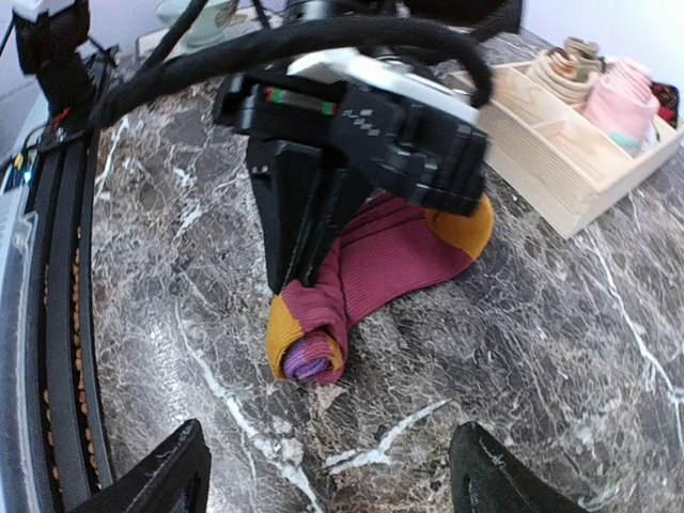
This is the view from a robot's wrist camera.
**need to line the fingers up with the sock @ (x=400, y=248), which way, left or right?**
For the sock @ (x=400, y=248), it's right.

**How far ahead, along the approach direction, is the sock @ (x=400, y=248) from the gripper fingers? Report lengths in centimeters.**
13.9 centimetres along the approach axis.

